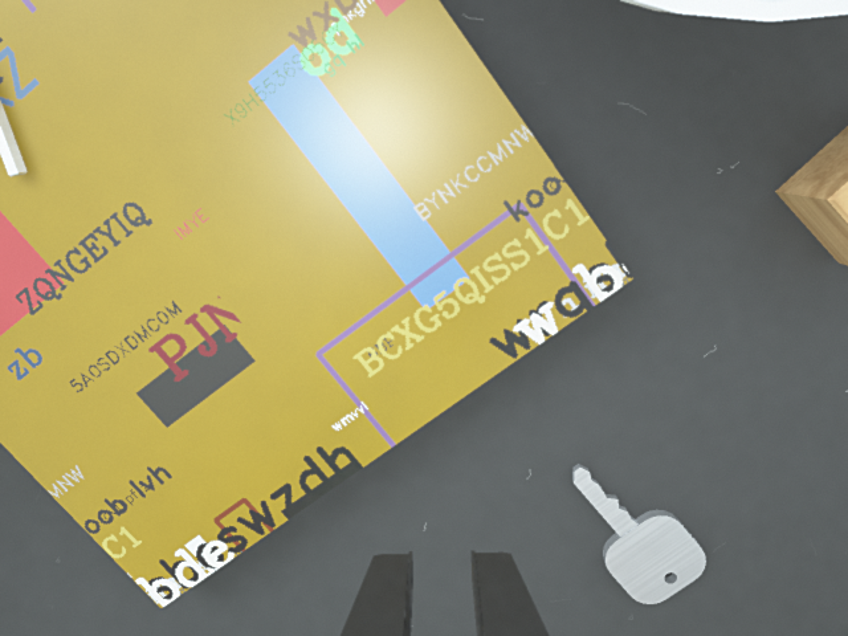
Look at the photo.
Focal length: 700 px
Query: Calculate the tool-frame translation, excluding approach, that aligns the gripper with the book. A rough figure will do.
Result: It needs 2 in left and 2 in up.
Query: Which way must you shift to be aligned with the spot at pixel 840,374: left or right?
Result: I'm going with right.
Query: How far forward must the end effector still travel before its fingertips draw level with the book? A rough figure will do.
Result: Approx. 3 in.
